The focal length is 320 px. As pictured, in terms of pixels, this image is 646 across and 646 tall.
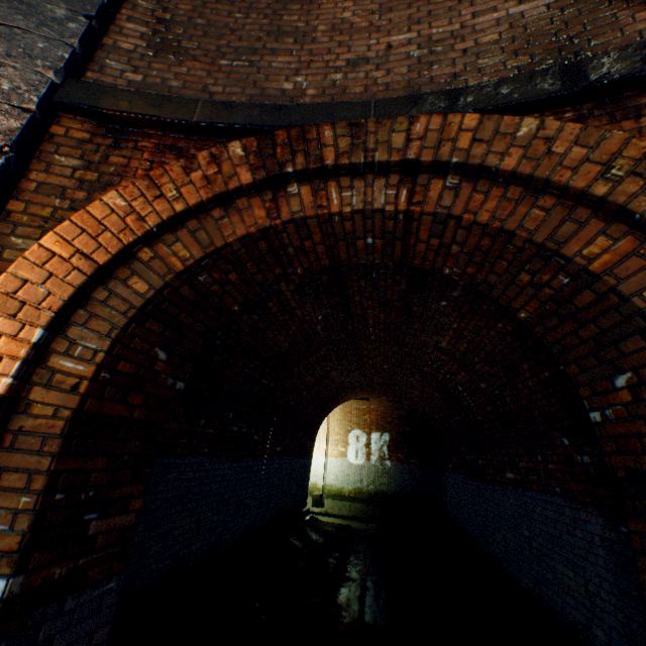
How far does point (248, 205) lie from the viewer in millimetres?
2375

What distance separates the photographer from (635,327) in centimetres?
168

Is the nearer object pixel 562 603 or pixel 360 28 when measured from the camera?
pixel 360 28

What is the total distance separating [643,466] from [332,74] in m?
3.58

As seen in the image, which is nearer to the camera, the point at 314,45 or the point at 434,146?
the point at 434,146

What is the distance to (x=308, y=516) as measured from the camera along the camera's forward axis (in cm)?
1075

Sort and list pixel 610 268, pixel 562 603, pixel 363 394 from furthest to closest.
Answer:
pixel 363 394 → pixel 562 603 → pixel 610 268

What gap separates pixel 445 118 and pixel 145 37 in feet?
9.47

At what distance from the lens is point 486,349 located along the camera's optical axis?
4766mm

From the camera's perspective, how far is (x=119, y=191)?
220 cm

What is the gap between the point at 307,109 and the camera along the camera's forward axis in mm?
2543

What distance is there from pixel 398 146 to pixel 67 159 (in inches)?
96.2

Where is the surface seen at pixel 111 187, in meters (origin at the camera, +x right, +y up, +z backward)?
(-1.56, 1.00, -2.39)

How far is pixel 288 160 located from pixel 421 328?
413cm

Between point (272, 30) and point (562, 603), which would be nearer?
point (272, 30)

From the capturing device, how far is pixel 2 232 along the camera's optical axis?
2150 millimetres

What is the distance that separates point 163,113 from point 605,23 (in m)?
3.29

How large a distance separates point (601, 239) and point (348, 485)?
15713mm

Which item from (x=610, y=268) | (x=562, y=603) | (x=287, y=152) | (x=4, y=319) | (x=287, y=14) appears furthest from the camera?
(x=562, y=603)

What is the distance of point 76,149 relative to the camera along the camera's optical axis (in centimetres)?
246

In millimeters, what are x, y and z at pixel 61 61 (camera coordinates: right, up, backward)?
(-2018, 2018, -2488)

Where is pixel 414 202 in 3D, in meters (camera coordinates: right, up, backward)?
(0.63, 0.83, -2.22)

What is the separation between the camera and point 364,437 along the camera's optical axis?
51.7 feet
